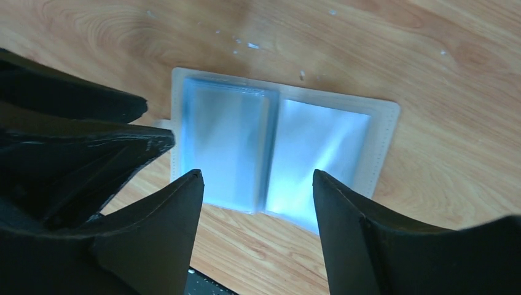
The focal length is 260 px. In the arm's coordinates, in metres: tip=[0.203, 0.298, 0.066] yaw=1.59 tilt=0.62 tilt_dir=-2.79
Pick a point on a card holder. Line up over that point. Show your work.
Card holder: pixel (263, 131)
Spot straight below the gripper: (265, 152)
Error right in the image ≈ -0.001 m
Error up in the image ≈ 0.016 m
Image right, in the arm's axes = (cos(yaw), sin(yaw)) = (cos(1.59), sin(1.59)) = (-0.019, 1.000)
Image up, in the arm's axes = (-sin(yaw), cos(yaw)) = (-1.000, -0.019)
Move = error right * image right + error up * image up = -0.001 * (-0.019, 1.000) + 0.016 * (-1.000, -0.019) = (-0.016, -0.001) m
Target = tip + move = (0.203, 0.298) + (-0.016, -0.001) = (0.187, 0.297) m
Distance to move = sqrt((-0.016)^2 + (-0.001)^2) = 0.016 m
Already lined up (within 0.02 m)? 0.016 < 0.02, so yes
